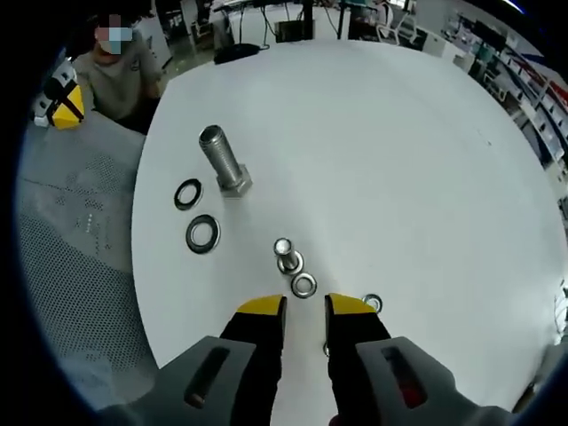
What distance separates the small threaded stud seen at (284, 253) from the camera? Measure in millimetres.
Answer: 82
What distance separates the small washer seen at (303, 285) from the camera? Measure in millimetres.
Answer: 133
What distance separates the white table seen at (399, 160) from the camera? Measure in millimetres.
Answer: 177
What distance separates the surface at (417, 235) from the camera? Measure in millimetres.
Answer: 144
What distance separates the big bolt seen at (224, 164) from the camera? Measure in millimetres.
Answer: 129
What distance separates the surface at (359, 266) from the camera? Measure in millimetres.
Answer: 137
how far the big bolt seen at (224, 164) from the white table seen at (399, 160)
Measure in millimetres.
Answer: 174
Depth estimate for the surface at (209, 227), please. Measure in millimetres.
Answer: 153
